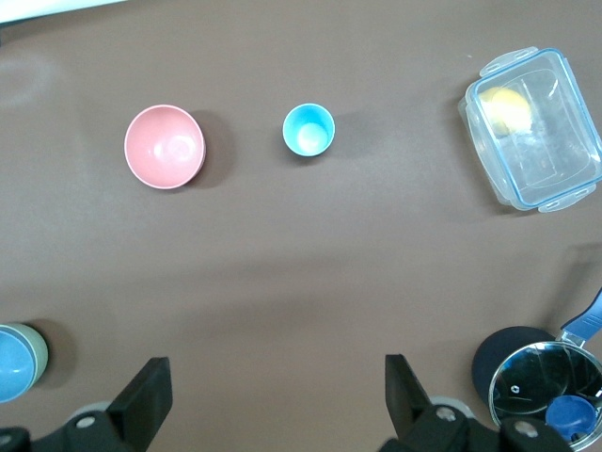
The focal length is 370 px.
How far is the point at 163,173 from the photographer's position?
624 millimetres

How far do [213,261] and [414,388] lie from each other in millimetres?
562

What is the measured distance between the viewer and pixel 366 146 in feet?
1.988

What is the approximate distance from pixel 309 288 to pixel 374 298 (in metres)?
0.112

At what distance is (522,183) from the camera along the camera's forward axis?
20.90 inches

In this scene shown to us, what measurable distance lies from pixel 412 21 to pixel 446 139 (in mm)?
199

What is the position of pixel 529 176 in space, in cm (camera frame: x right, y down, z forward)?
(33.1, -7.5, 52.8)

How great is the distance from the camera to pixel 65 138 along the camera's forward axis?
65.6 centimetres

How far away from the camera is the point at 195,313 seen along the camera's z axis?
2.156 ft

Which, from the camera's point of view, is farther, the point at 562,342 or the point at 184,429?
the point at 184,429

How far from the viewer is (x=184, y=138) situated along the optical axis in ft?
2.039

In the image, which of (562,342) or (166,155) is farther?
(166,155)

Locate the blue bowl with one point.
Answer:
[13, 363]

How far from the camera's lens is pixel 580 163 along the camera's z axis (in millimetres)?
520

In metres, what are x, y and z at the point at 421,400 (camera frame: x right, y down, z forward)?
(0.038, 0.055, 0.114)

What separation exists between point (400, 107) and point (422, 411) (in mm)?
562

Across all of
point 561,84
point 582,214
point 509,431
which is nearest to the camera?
point 509,431

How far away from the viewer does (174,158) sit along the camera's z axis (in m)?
0.628
